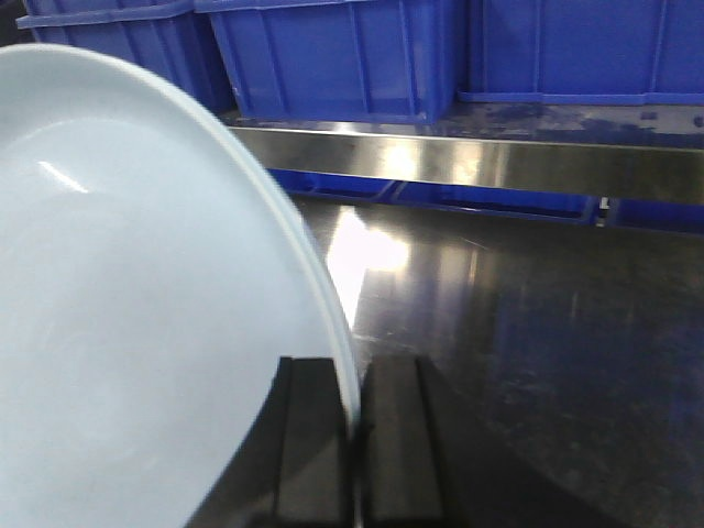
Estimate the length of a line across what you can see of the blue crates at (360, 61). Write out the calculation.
Actual size ~ 32.0 cm
Endpoints: (223, 61), (457, 61)
Apparent size = 457 - 223 = 234 px
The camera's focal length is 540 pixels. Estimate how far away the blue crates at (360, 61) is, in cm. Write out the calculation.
Distance from the camera = focal length * actual size / apparent size = 540 * 32.0 / 234 = 73.8 cm
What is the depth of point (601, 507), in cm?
34.4
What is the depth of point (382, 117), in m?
0.709
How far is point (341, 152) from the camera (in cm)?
69.5
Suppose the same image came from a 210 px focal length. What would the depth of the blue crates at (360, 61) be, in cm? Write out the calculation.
Distance from the camera = focal length * actual size / apparent size = 210 * 32.0 / 234 = 28.7 cm
